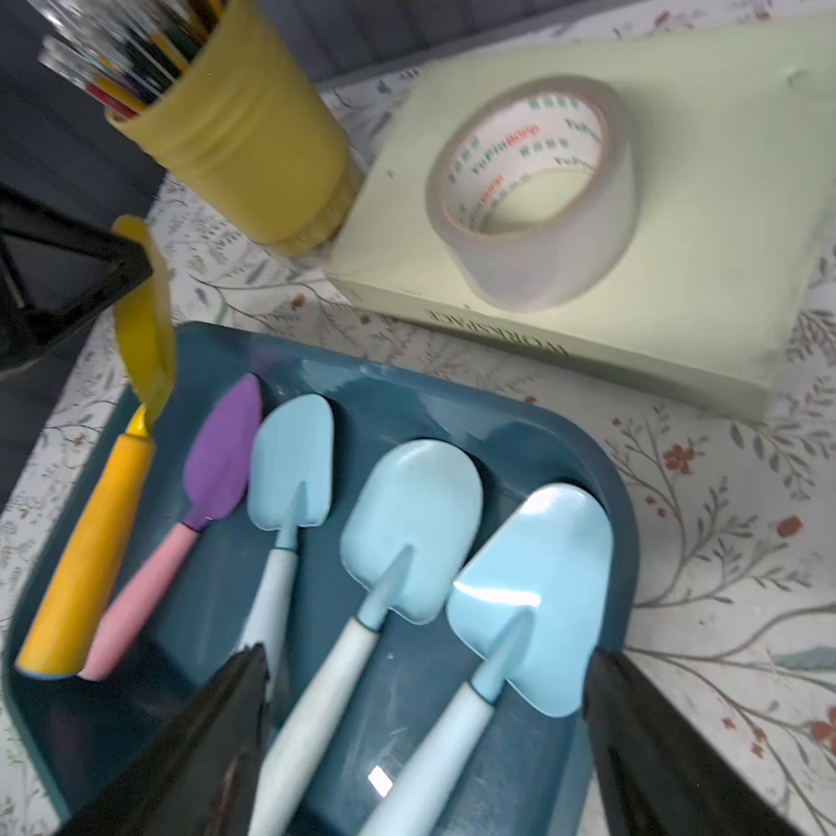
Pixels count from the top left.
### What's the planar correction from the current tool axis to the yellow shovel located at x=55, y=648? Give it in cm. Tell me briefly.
The gripper should go 14.6cm to the left and 7.0cm down.

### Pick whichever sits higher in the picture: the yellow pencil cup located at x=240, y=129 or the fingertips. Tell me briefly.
The yellow pencil cup located at x=240, y=129 is higher in the picture.

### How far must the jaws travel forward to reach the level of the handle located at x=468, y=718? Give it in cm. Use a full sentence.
The handle located at x=468, y=718 lies ahead of the gripper tips, along the gripper axis, by 6.6cm.

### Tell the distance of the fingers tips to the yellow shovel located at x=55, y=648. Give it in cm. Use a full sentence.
Distance from the claw tips to the yellow shovel located at x=55, y=648 is estimated at 17.2cm.

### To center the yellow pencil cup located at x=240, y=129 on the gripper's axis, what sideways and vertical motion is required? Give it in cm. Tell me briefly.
Move 11.8cm to the left and 10.3cm up.

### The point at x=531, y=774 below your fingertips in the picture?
Yes.

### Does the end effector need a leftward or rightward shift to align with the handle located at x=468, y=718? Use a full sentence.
To grasp the handle located at x=468, y=718, the jaws have to slide right.

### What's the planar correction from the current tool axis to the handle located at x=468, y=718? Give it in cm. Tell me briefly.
Go 1.5cm to the right and 11.8cm down.

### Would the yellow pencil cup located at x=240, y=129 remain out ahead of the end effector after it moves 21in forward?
no

